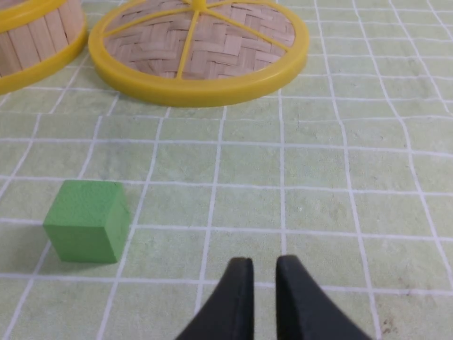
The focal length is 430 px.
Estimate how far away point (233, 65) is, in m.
0.382
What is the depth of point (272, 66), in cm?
38.8
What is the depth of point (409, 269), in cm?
25.5
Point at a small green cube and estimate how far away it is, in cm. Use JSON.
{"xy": [86, 221], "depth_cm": 23.4}
